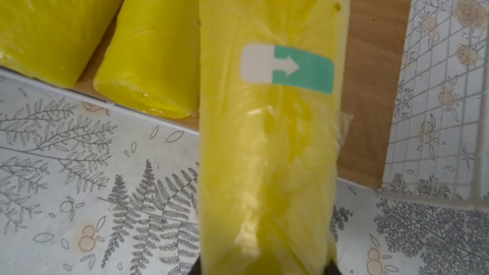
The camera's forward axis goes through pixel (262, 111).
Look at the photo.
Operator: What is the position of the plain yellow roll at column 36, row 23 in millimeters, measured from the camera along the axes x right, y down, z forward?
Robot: [-106, -38, 119]
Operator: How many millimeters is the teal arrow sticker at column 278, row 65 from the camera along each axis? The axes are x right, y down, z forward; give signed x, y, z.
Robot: [4, -11, 67]
